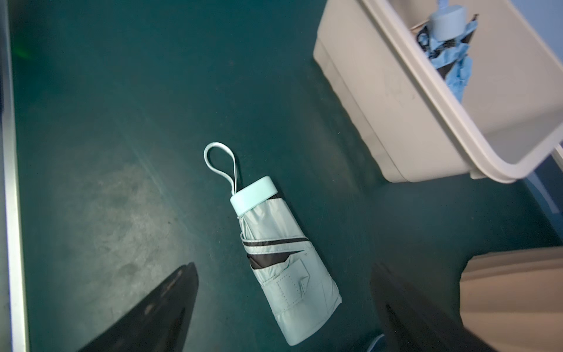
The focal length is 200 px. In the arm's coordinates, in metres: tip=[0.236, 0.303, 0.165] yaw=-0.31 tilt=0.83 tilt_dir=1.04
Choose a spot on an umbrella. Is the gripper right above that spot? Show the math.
Umbrella: pixel (292, 275)
Spot straight below the gripper: (252, 259)
Error right in the picture ~ 0.043 m
Error up in the picture ~ -0.014 m
Picture right, in the arm's axes = (cos(yaw), sin(yaw)) = (cos(-0.31), sin(-0.31)) = (0.952, -0.305)
Picture up, in the arm's axes = (-sin(yaw), cos(yaw)) = (0.305, 0.952)
Move = error right * picture right + error up * picture up = 0.043 * (0.952, -0.305) + (-0.014) * (0.305, 0.952) = (0.037, -0.026) m
Goal = tip + move = (0.236, 0.303) + (0.037, -0.026) = (0.273, 0.277) m
Length of the move = sqrt(0.037**2 + (-0.026)**2) = 0.045 m
Lined up (within 0.02 m)? 0.045 >= 0.02, so no
